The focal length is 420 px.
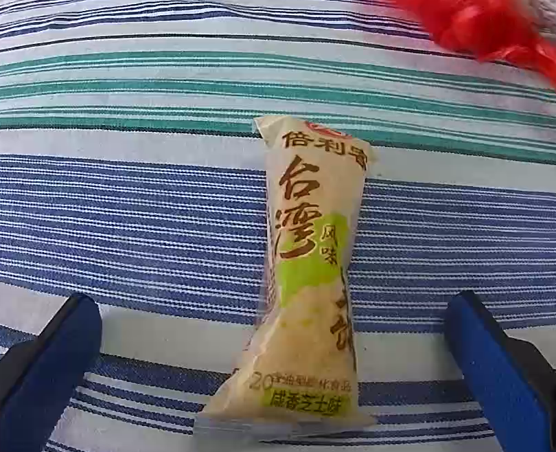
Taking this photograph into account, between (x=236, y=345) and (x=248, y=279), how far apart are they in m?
0.020

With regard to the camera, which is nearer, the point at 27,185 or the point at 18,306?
the point at 18,306

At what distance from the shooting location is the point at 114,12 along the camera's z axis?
19.5 centimetres

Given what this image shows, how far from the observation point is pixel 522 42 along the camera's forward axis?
160 millimetres

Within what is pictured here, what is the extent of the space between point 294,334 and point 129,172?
0.088m

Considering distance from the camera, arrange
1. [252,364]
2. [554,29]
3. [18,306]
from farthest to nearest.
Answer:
[554,29] → [18,306] → [252,364]

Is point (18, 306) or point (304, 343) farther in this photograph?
point (18, 306)

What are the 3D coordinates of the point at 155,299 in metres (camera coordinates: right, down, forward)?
(-0.036, 0.022, 0.118)

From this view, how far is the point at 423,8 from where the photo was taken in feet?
0.569

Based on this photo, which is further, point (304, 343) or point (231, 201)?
point (231, 201)

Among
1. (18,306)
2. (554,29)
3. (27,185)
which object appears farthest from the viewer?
(554,29)

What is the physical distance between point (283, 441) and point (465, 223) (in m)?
0.090

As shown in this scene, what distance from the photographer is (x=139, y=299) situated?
118 millimetres

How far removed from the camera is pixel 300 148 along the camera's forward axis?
113mm

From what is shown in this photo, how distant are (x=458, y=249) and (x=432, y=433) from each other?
58mm

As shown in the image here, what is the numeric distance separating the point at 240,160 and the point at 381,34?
0.102 m

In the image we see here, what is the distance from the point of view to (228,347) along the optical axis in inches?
4.39

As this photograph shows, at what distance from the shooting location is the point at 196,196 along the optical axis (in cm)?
13.6

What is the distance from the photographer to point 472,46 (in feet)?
0.566

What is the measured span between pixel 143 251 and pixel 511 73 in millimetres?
184

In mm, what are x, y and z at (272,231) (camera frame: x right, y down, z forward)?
(-1, 1, 106)

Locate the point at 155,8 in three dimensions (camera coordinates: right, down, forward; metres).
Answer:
(-0.065, -0.114, 0.194)

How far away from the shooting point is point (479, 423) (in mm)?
99
